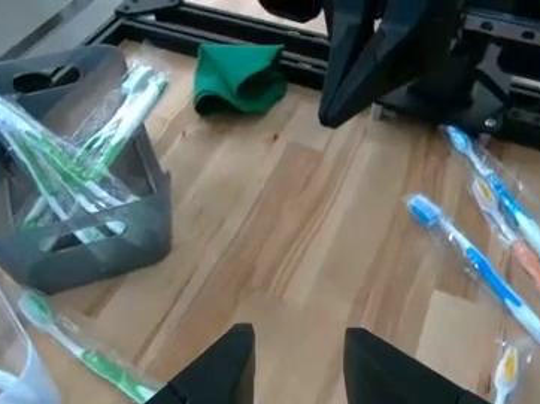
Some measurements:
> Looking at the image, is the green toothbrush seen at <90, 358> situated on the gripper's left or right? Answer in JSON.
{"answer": "left"}
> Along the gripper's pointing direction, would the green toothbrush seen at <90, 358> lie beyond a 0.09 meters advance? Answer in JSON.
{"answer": true}
